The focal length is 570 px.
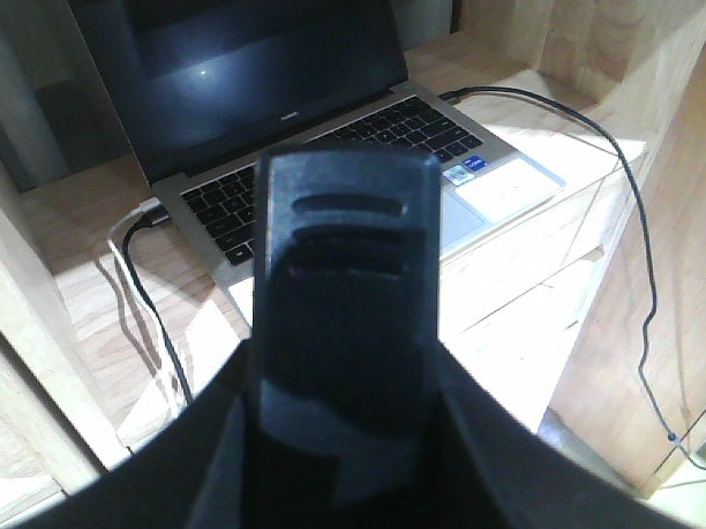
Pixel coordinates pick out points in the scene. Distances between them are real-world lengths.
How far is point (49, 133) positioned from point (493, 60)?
0.491m

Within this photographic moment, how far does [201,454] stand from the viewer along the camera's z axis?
0.240ft

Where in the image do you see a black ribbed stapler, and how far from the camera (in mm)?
(347, 249), 87 mm

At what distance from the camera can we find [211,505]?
65mm

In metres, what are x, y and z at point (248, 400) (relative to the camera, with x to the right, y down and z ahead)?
(-0.016, 0.021, 0.088)

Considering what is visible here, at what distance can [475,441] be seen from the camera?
0.249 ft

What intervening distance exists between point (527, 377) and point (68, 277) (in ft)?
2.051

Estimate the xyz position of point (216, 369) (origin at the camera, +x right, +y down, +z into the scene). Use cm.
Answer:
(-9.3, 7.1, 38.5)

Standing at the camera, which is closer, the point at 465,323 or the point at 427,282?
the point at 427,282

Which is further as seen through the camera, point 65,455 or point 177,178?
point 177,178

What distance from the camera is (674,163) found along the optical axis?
2.162 feet

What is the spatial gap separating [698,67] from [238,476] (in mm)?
644

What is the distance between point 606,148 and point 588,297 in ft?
0.840

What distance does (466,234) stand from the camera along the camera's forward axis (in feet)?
1.484

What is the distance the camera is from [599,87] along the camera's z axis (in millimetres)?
580

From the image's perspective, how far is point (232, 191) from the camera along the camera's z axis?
49.0 cm

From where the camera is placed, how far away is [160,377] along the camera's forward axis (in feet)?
1.243

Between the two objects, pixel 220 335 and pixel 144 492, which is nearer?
pixel 144 492
